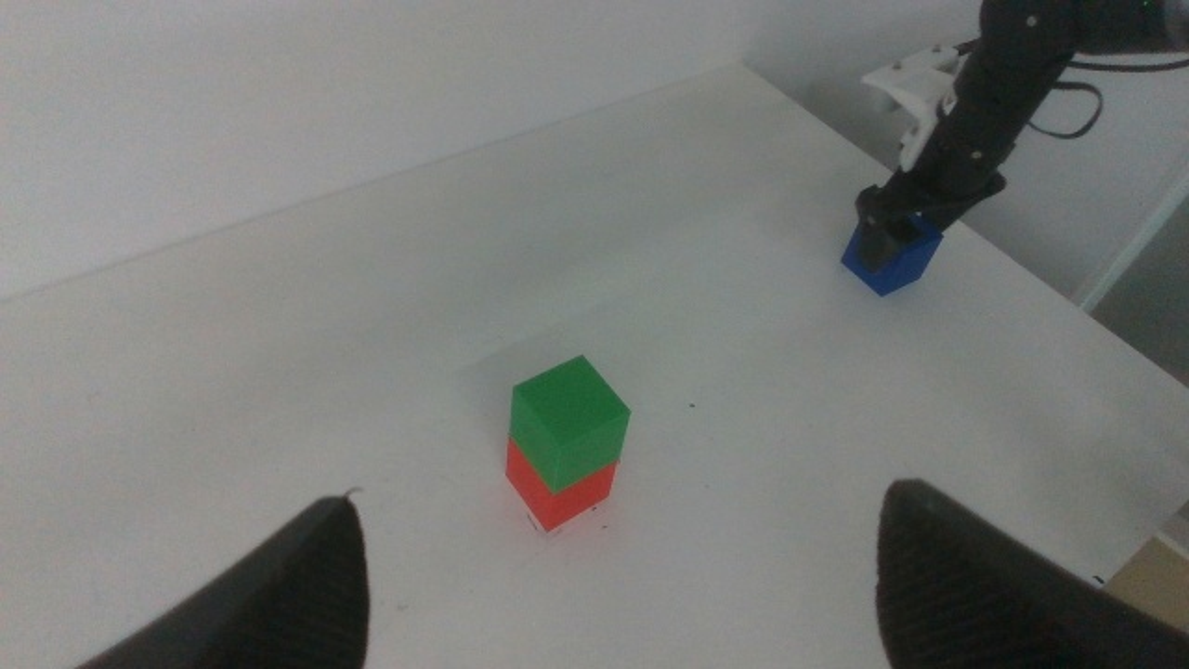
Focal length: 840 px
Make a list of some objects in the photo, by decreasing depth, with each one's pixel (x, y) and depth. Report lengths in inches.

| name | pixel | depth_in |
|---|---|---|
| red cube | [550, 510] | 20.1 |
| green cube | [569, 424] | 18.4 |

